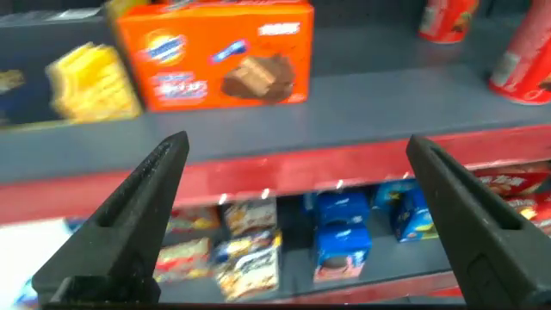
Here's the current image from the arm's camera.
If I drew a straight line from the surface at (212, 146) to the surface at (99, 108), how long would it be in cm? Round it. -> 13 centimeters
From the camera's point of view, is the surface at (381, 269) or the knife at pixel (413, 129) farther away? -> There isn't a knife in this view.
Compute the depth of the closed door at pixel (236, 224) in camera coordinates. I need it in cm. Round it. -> I'd need a view that shows the closed door, and this one doesn't.
